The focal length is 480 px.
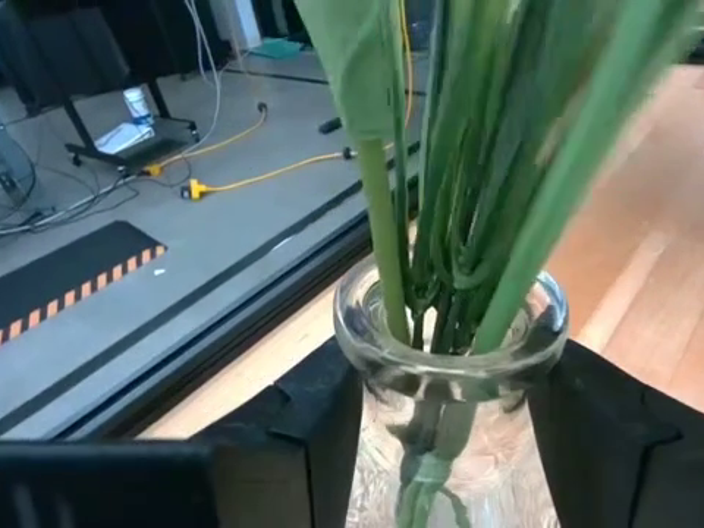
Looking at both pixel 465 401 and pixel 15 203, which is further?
pixel 15 203

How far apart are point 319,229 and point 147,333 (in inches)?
29.79

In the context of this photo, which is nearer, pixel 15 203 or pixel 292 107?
pixel 15 203

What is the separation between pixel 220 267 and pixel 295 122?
147.2 centimetres

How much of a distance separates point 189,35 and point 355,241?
3885mm

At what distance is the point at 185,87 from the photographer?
13.151 feet

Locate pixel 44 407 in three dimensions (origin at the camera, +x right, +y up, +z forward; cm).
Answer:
(-90.9, -42.5, 146.2)

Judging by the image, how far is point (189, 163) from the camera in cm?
279.4

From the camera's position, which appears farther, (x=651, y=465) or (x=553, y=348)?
(x=553, y=348)

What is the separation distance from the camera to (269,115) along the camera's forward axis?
3.25 metres

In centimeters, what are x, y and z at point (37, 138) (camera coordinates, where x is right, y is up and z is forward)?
(-215.2, 86.2, 340.2)

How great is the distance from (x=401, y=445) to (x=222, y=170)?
2.70 metres

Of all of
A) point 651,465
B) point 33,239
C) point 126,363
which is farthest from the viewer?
point 33,239

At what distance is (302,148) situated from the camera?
2699 millimetres

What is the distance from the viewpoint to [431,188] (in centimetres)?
7.8

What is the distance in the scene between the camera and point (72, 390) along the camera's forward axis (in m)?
1.50

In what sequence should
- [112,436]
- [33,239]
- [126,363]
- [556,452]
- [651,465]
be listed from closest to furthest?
[651,465] < [556,452] < [112,436] < [126,363] < [33,239]

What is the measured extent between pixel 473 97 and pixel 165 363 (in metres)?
0.24

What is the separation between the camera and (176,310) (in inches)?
68.15

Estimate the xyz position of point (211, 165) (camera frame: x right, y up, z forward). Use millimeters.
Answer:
(-777, 554, 2721)

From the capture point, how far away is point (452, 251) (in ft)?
0.27

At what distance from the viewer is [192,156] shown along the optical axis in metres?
2.89

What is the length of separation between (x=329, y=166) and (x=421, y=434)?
242.9cm
